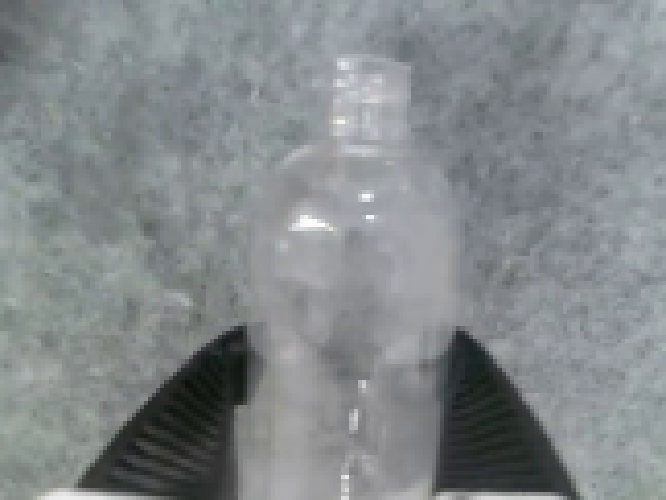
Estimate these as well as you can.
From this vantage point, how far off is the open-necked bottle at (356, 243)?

13.0 cm.

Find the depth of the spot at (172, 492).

8.0 cm.

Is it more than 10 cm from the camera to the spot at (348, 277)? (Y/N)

Y.

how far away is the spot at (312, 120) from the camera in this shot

13.0 cm.

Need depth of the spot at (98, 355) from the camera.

13.5 cm.

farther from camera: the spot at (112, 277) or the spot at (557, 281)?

The spot at (557, 281).

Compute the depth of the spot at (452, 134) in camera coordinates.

13.8 cm.

